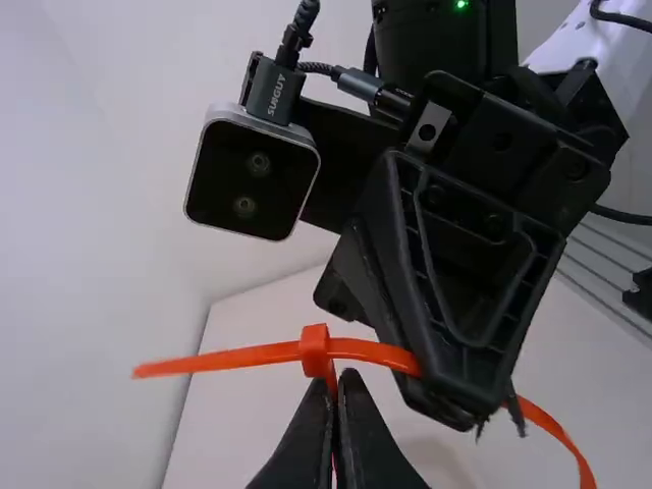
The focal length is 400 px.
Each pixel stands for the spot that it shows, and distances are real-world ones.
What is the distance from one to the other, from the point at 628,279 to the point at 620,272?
0.063 feet

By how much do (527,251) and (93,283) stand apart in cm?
63.7

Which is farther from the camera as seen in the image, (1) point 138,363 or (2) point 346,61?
(2) point 346,61

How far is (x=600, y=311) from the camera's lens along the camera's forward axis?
0.569m

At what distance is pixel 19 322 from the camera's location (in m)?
0.443

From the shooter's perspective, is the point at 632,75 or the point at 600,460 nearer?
the point at 632,75

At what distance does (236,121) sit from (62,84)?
78.3 cm

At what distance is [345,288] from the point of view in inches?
6.14

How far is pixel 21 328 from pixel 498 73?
528 millimetres

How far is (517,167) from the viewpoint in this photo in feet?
0.433

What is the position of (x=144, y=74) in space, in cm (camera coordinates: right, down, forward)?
(-36.8, -33.5, 76.2)

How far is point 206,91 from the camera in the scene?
0.785 meters

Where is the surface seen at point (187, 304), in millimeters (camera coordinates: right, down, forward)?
(-324, 123, 876)

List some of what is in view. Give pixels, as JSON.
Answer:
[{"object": "tie", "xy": [245, 357]}]

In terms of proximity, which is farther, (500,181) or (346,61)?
(346,61)

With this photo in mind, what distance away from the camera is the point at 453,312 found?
0.423ft

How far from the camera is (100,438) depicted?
0.491 m

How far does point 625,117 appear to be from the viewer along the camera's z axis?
239mm
